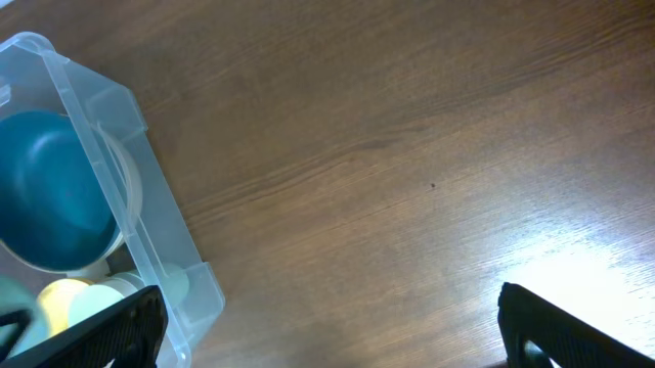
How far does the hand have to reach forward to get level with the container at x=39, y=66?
About 0.309 m, forward only.

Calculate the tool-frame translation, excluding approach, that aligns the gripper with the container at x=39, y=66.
The in-plane displacement from the gripper axis to the container at x=39, y=66 amounts to 0.316 m to the left and 0.037 m up.

